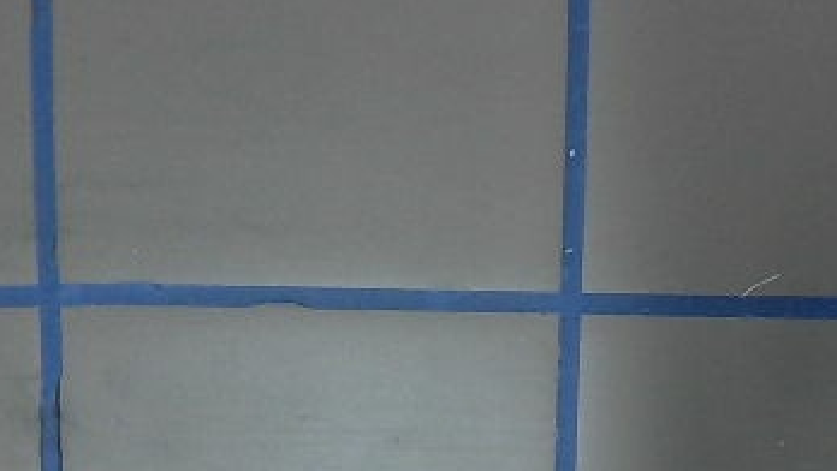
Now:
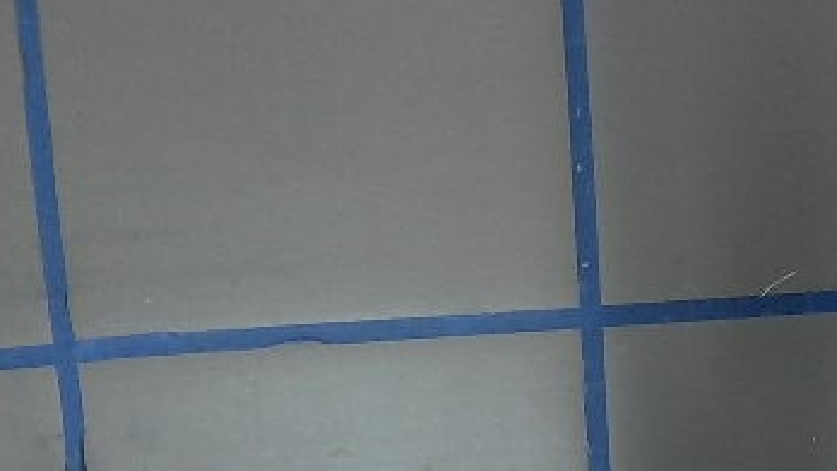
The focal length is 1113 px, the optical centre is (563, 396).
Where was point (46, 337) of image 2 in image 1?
[32, 278]
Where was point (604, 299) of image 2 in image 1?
[586, 286]
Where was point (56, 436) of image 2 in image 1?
[33, 376]
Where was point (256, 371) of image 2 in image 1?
[234, 328]
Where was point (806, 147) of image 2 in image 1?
[800, 152]
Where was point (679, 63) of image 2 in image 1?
[679, 58]
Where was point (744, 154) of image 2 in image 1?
[736, 154]
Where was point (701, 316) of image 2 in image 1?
[680, 311]
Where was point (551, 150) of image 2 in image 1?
[545, 133]
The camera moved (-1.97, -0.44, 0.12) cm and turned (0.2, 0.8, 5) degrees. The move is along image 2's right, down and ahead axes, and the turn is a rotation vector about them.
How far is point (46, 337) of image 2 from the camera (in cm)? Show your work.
Match in image 1: (32, 278)
Lens distortion: small
Corrected for the turn = (32, 278) rotated by (-0.2, -0.8, -5) degrees = (5, 329)
Disparity in x = 5 - 46 = -41 px
Pixels from centre = 5 - 563 = -558 px
Depth = (focal length * move right - pixels from centre * move ahead) / disparity = (1113 * (-1.97) - (-558) * 0.12) / (-41) = (-2192.61 - (-66.96)) / (-41) = -2125.65 / (-41) = 51.8 cm
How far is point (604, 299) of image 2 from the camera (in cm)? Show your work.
Match in image 1: (586, 286)
Lens distortion: small
Corrected for the turn = (586, 286) rotated by (-0.2, -0.8, -5) degrees = (561, 289)
Disparity in x = 561 - 604 = -43 px
Pixels from centre = 561 - 563 = -2 px
Depth = (focal length * move right - pixels from centre * move ahead) / disparity = (1113 * (-1.97) - (-2) * 0.12) / (-43) = (-2192.61 - (-0.24)) / (-43) = -2192.37 / (-43) = 51.0 cm
